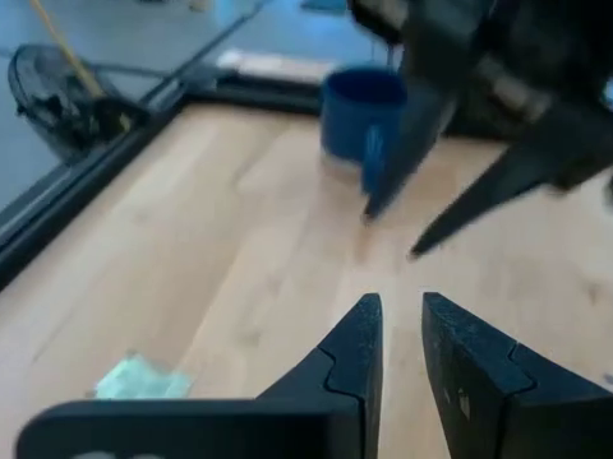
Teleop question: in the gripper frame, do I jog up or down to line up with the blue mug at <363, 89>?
up

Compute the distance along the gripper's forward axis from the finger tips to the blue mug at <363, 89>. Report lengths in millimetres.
379

